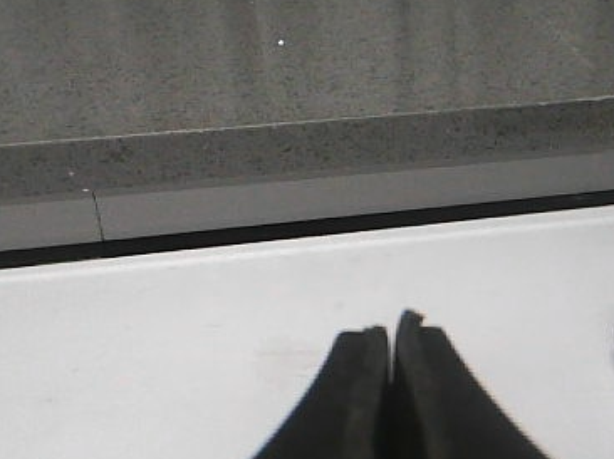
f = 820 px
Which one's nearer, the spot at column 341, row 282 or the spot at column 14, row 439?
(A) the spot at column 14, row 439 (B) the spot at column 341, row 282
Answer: A
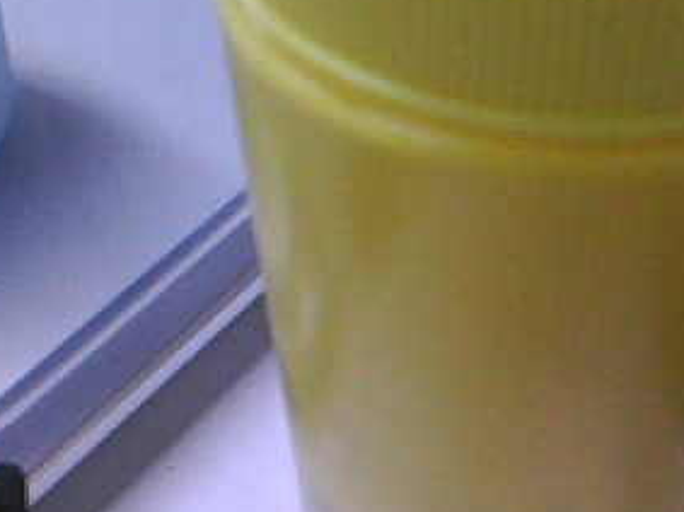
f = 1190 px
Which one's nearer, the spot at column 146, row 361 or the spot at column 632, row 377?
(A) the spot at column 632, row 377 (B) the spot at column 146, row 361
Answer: A
